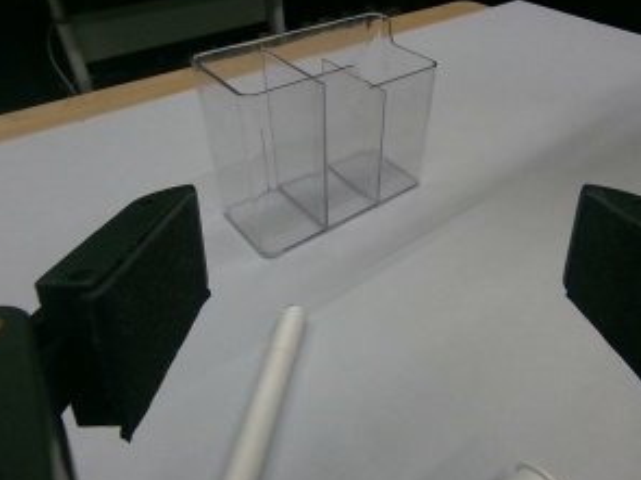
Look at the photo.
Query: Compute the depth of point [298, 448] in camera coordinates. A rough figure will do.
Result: About 19 cm.
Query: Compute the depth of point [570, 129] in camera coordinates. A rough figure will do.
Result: About 38 cm.
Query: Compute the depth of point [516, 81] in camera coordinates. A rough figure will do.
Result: About 46 cm.
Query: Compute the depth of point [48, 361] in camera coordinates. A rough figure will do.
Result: About 7 cm.
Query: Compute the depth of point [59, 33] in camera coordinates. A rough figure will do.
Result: About 146 cm.
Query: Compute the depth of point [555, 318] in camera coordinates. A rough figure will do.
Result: About 24 cm.
